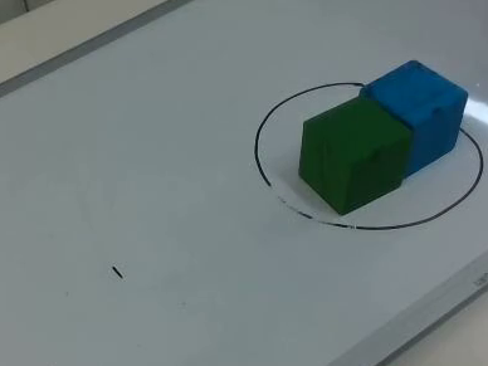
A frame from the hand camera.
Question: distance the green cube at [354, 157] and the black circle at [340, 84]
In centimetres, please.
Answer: 14.6 cm

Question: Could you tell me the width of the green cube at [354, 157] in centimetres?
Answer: 7.5 cm

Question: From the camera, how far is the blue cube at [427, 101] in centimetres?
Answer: 50.3 cm

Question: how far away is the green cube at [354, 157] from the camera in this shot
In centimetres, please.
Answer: 48.1 cm

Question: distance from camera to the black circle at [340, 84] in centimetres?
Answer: 60.4 cm

